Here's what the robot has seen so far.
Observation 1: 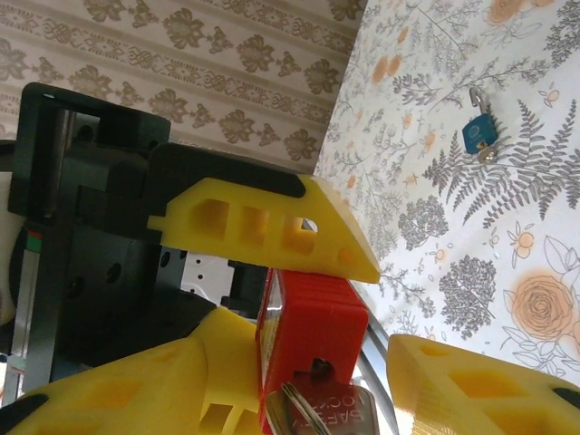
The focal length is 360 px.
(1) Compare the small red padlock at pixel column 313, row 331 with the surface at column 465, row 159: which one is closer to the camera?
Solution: The small red padlock at pixel column 313, row 331
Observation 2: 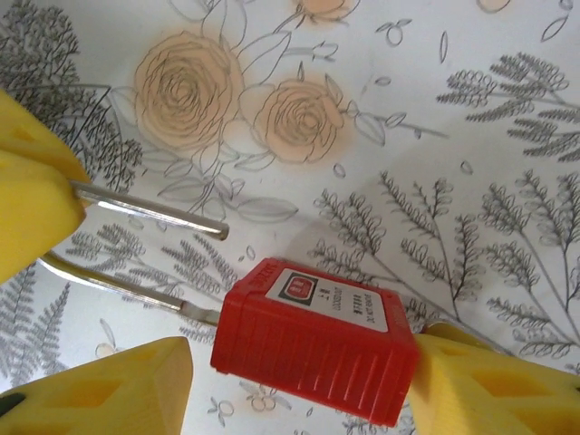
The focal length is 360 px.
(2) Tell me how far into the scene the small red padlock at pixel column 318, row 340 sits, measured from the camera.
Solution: Roughly 78 mm
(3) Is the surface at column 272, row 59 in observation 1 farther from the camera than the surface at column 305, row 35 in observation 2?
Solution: Yep
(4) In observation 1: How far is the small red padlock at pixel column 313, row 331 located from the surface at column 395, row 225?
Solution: Roughly 322 mm
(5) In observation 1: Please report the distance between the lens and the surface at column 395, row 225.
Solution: Roughly 385 mm
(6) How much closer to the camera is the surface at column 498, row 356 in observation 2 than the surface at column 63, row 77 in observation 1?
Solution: 543 mm
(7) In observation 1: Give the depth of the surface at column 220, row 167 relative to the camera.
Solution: Roughly 89 mm
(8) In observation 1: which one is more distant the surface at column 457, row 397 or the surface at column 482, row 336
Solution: The surface at column 482, row 336
